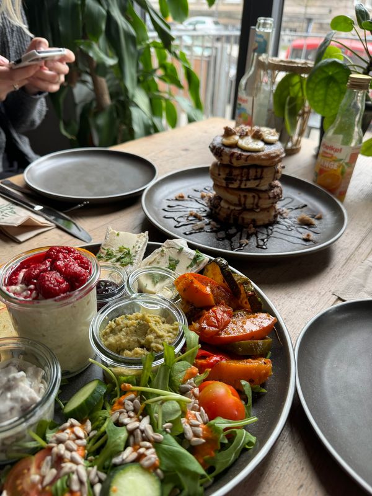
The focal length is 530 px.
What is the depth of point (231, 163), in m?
0.63
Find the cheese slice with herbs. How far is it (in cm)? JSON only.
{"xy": [177, 257], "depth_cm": 53.9}
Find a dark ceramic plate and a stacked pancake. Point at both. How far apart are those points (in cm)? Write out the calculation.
Dark ceramic plate: at (231, 234), depth: about 64.4 cm
Stacked pancake: at (246, 175), depth: about 63.4 cm
Offset in the image plane: about 7.3 cm
Depth offset = 64.4 - 63.4 = 1.0 cm
Straight-line distance = sqrt(offset in the image plane^2 + depth offset^2) = sqrt(7.3^2 + 1.0^2) = 7.4 cm
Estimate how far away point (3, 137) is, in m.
0.90
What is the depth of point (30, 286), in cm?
42.4
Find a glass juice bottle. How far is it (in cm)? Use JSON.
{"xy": [252, 78], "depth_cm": 89.4}
